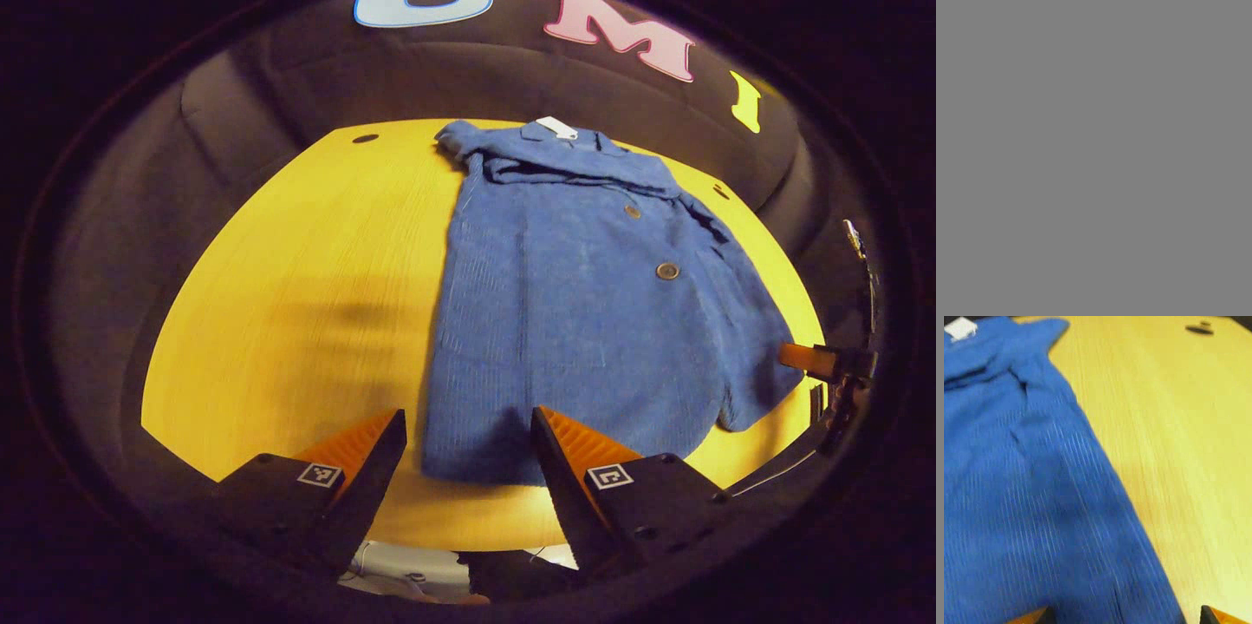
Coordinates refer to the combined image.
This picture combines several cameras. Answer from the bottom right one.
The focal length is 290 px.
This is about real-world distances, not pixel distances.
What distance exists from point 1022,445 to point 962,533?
97 mm

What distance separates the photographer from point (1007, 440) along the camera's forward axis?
0.800 feet

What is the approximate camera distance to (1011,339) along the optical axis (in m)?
0.42

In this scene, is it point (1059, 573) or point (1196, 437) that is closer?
point (1059, 573)

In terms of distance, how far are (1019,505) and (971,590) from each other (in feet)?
0.25

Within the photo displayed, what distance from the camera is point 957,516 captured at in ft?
0.64

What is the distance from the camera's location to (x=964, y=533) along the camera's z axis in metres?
0.18

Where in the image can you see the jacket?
(965, 511)

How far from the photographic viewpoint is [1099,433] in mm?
272

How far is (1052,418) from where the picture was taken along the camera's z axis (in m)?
0.26

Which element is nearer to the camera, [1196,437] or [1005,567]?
[1005,567]

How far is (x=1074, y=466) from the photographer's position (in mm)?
217

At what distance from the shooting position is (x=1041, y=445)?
23.4 cm

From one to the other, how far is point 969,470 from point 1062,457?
8.0cm

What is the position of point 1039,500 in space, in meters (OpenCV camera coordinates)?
(-0.042, 0.024, 0.201)

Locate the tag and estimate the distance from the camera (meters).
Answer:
[960, 328], 0.470 meters

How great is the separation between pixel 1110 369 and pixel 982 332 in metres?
0.30

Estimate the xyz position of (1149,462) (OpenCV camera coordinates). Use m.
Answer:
(0.045, -0.008, 0.247)

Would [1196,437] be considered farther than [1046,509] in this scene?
Yes
